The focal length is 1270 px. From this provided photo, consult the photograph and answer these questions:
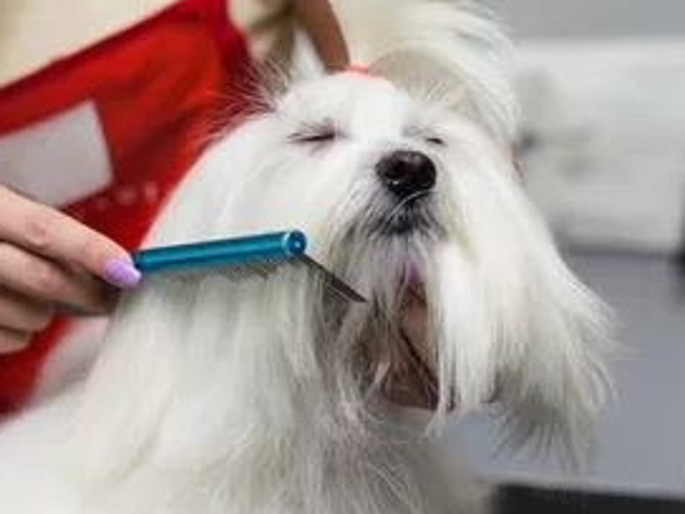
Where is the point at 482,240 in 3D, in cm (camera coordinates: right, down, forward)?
(7, -1, 62)

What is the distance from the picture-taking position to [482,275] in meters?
0.61

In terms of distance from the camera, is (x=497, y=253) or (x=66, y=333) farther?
(x=66, y=333)

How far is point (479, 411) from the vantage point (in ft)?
2.15

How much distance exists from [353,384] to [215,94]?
28cm

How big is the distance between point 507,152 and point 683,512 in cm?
51

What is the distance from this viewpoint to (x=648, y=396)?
168cm

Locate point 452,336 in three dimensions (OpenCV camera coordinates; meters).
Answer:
(0.05, 0.04, 0.61)

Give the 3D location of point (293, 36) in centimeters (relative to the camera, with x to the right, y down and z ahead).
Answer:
(-4, -16, 94)

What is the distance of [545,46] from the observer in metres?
1.71

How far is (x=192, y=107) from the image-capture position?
0.87 meters

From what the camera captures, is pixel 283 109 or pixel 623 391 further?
pixel 623 391

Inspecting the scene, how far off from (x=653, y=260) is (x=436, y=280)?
1108 millimetres

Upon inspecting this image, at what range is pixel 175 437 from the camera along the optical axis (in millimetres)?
643

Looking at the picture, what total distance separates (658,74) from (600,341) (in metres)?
1.05

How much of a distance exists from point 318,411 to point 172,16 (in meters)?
0.34

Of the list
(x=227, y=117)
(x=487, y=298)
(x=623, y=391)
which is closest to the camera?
(x=487, y=298)

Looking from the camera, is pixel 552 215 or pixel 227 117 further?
pixel 552 215

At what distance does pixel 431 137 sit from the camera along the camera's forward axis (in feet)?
2.15

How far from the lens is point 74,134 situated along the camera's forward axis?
87 cm

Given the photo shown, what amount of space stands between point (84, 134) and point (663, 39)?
0.99 m

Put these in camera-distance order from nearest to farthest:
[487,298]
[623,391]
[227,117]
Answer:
[487,298], [227,117], [623,391]

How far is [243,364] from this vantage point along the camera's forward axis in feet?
2.06
